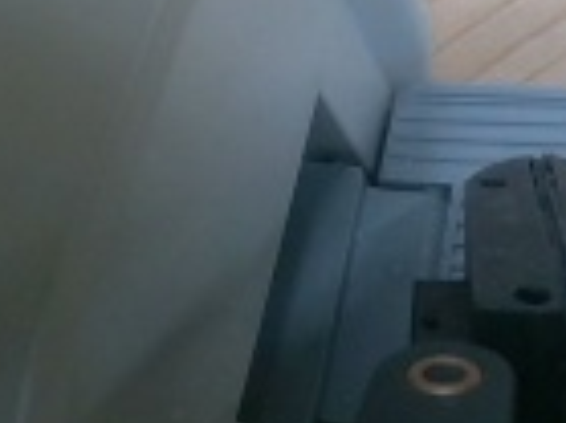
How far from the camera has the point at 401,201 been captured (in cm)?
11.1

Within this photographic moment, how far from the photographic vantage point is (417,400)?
6.6cm

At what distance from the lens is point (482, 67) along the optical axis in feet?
0.446

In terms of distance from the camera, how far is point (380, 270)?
0.344 ft

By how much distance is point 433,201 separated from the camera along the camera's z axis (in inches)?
4.32

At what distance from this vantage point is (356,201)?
4.30 inches
